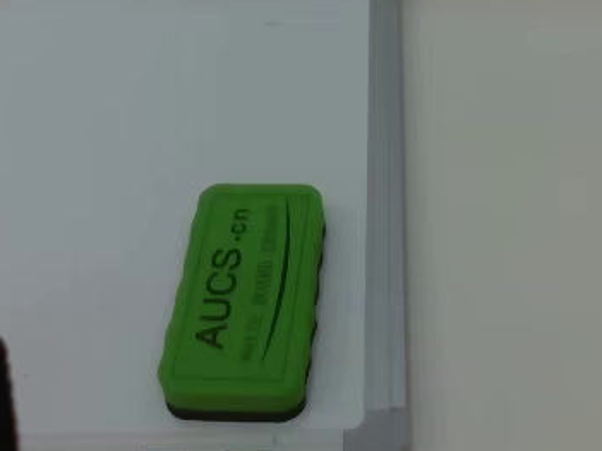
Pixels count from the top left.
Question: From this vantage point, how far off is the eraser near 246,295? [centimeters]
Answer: around 42.4 cm

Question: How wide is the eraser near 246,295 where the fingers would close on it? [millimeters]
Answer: around 57 mm

